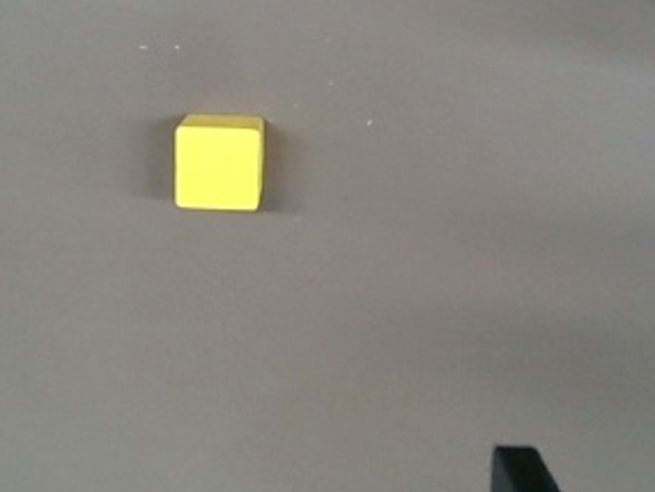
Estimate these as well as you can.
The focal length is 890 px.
* **point (309, 224) depth estimate (centimetres):** 58.1
* **distance camera to point (31, 421) (centimetres):** 62.1
* **distance from point (31, 421) to point (233, 389) (centimetres):** 14.2
* **point (522, 398) distance from viewpoint (centimetres):** 62.1
* **point (495, 196) to point (299, 79) dist (centimetres):** 14.7
* **point (460, 313) camera depth (centimetres):** 60.2
* **depth reading for point (233, 389) (centimetres):** 61.6
